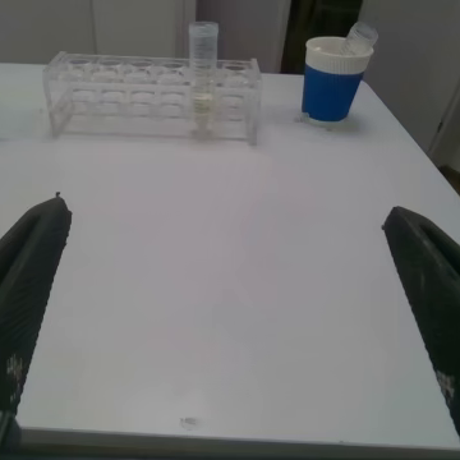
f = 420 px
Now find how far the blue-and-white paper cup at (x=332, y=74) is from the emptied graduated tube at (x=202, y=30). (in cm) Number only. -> 16.3
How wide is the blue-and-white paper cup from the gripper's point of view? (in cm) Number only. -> 6.3
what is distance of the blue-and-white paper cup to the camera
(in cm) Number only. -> 47.7
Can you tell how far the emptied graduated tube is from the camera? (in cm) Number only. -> 42.4
